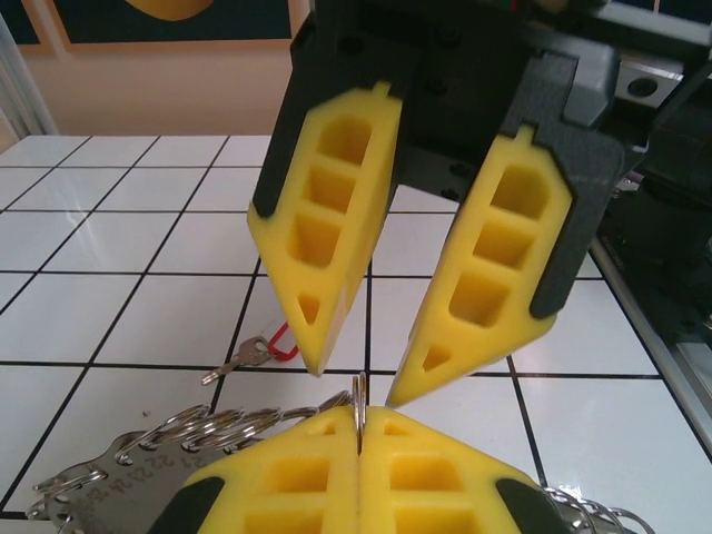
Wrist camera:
I need to point straight at the tile at pixel column 616, row 442. How much left/right, how much up/down in cm? Number only. Use signs: + is right and up.
+15.6, -13.7
